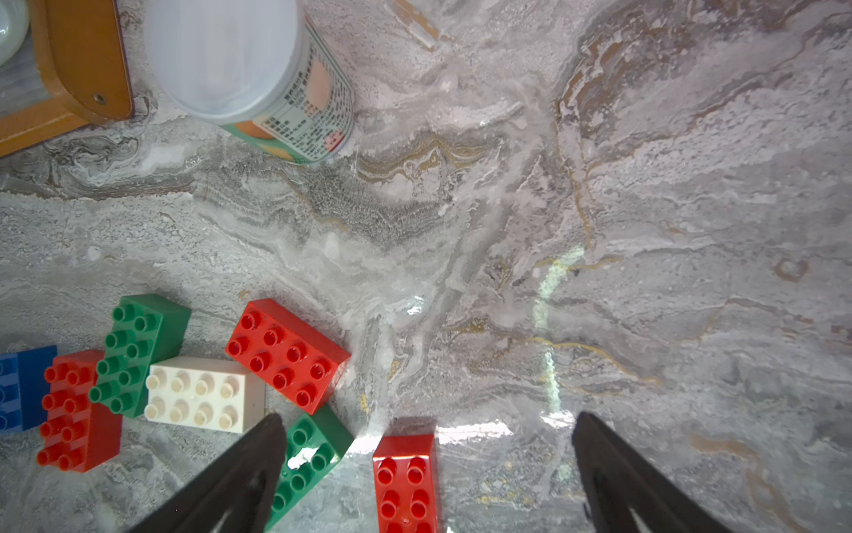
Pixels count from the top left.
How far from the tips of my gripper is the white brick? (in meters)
0.162 m.
